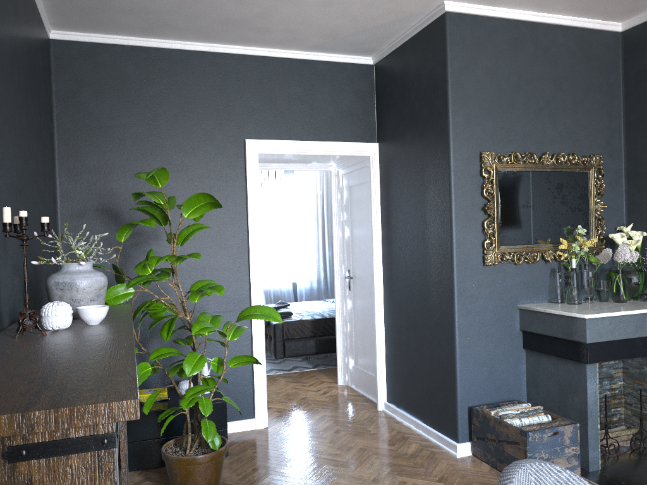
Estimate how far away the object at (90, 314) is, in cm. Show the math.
Endpoints: (40, 313), (107, 313)
Actual span ≈ 24.9 cm
Span in the image = 107 − 40 = 67 px
Focal length ≈ 560 px
Distance = focal length × actual span ÷ span in the image = 560 × 24.9 ÷ 67 = 208.1 cm
